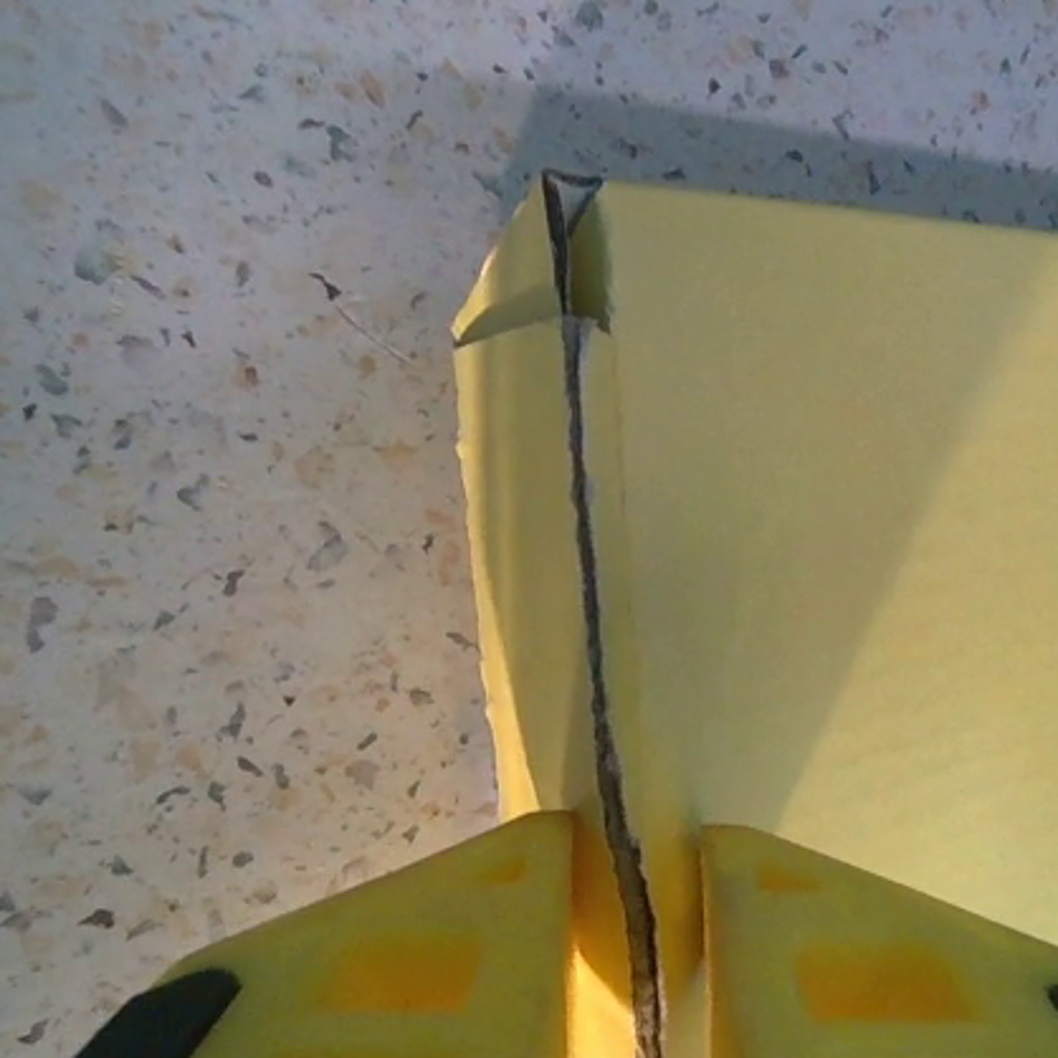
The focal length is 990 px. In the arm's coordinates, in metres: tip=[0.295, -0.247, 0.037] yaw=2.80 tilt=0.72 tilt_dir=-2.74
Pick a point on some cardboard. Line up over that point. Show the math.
Cardboard: at (995, 575)
Going straight down, the gripper lands at: (641, 879)
Error right in the image ≈ 0.053 m
Error up in the image ≈ 0.027 m
Image right, in the arm's axes = (cos(yaw), sin(yaw)) = (cos(2.80), sin(2.80)) = (-0.942, 0.335)
Image up, in the arm's axes = (-sin(yaw), cos(yaw)) = (-0.335, -0.942)
Move = error right × image right + error up × image up = 0.053 × (-0.942, 0.335) + 0.027 × (-0.335, -0.942) = (-0.059, -0.008) m
Goal = tip + move = (0.295, -0.247) + (-0.059, -0.008) = (0.236, -0.255) m
Length of the move = √((-0.059)² + (-0.008)²) = 0.060 m
Lined up before the move (within 0.02 m)? 0.060 ≥ 0.02, so no
